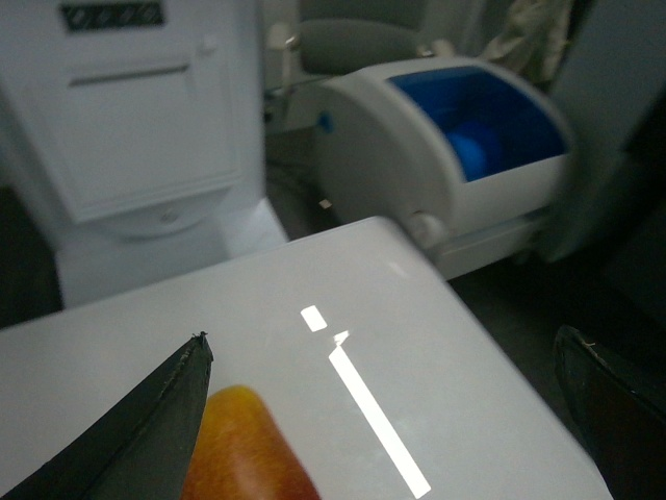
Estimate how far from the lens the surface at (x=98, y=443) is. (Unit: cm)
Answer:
The z-distance from the camera to the surface at (x=98, y=443) is 6.8 centimeters.
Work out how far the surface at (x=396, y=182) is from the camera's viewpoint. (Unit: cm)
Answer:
The depth of the surface at (x=396, y=182) is 34.1 centimeters.
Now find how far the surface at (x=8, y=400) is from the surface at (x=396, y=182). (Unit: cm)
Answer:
A straight line from the surface at (x=396, y=182) to the surface at (x=8, y=400) would be 29.3 centimeters long.
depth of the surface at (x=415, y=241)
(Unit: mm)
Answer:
The camera is separated from the surface at (x=415, y=241) by 348 millimeters.
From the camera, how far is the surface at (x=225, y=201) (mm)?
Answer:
Relative to the camera, the surface at (x=225, y=201) sits at a depth of 389 millimeters.
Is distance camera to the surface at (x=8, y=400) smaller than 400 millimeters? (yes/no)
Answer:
yes
